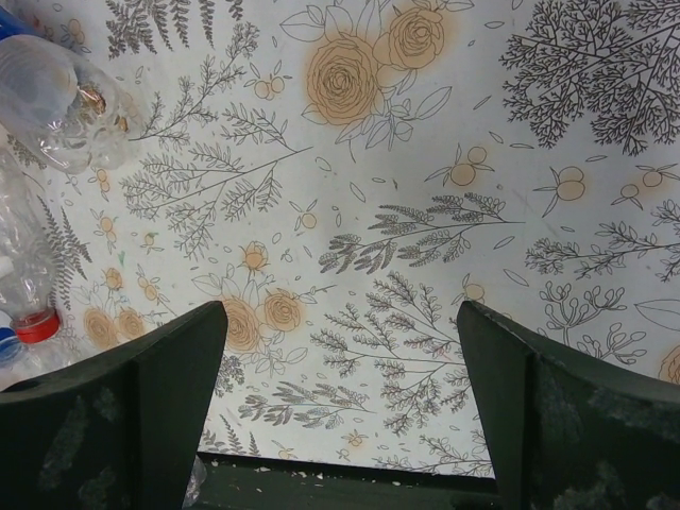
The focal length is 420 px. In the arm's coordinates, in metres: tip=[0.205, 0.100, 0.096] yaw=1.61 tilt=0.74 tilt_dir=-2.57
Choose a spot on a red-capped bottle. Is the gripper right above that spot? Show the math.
Red-capped bottle: pixel (32, 308)
Where the gripper would land: (408, 260)
Offset right in the picture ≈ -0.318 m
Offset up in the picture ≈ -0.067 m
Picture right, in the arm's axes = (cos(yaw), sin(yaw)) = (cos(1.61), sin(1.61)) = (-0.039, 0.999)
Picture up, in the arm's axes = (-sin(yaw), cos(yaw)) = (-0.999, -0.039)
Move = offset right × picture right + offset up × picture up = -0.318 × (-0.039, 0.999) + (-0.067) × (-0.999, -0.039) = (0.079, -0.315) m
Goal = tip + move = (0.205, 0.100) + (0.079, -0.315) = (0.284, -0.215) m
Length of the move = √(0.079² + (-0.315)²) = 0.325 m
Lined up (within 0.02 m)? 0.325 ≥ 0.02, so no
